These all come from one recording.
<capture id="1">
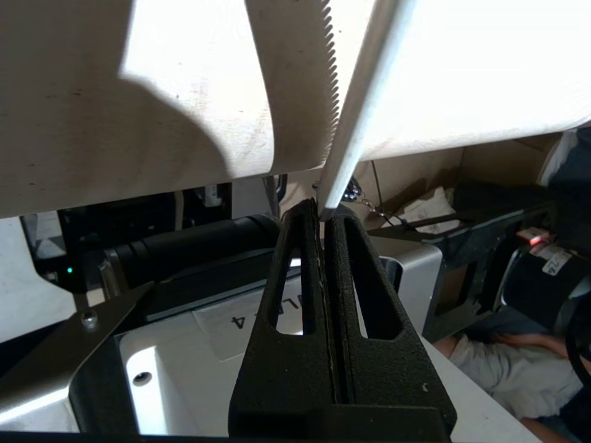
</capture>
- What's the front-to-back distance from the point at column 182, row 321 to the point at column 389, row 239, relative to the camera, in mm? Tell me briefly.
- The point at column 389, row 239 is 109 mm farther back.
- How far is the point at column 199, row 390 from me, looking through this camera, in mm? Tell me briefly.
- It's roughly 217 mm from the lens.
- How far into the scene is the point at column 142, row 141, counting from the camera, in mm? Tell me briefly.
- Its depth is about 86 mm.
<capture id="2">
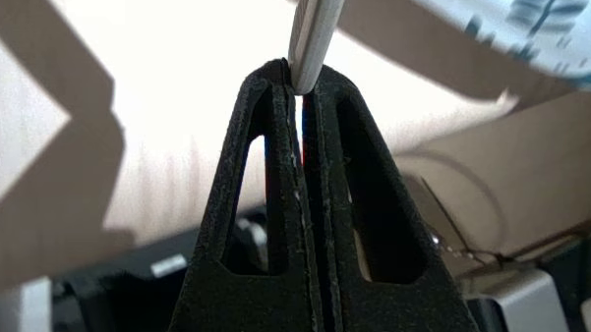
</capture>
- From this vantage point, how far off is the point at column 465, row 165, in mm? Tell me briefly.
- Approximately 1271 mm.
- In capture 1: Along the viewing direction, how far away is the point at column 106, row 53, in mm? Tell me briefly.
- The depth is 74 mm.
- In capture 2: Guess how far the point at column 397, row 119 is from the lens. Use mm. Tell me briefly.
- Somewhere near 321 mm.
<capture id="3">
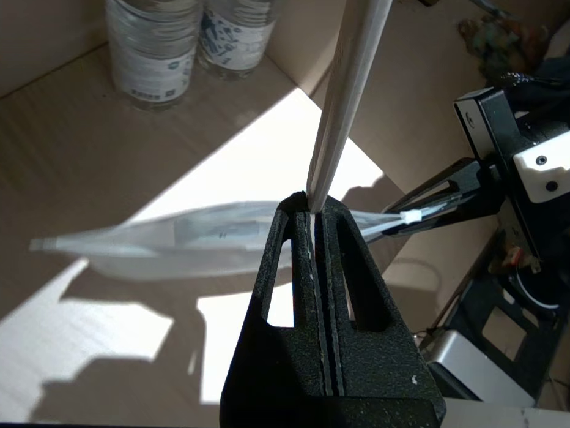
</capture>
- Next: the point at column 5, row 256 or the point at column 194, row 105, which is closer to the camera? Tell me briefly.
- I'd say the point at column 5, row 256.
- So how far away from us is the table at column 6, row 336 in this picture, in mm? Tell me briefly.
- 276 mm, roughly.
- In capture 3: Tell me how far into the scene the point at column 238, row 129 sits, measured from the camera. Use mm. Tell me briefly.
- Looks like 412 mm.
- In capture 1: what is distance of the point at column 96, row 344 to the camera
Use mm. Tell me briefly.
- It's 237 mm away.
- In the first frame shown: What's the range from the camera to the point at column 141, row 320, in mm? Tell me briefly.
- 259 mm from the camera.
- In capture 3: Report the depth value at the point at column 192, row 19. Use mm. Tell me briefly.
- Maybe 291 mm.
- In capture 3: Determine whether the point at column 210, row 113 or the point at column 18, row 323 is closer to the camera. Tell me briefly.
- The point at column 18, row 323 is closer to the camera.
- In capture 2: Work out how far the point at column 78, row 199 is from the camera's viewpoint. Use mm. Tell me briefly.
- The point at column 78, row 199 sits about 254 mm away.
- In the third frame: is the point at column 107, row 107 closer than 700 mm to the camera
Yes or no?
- Yes
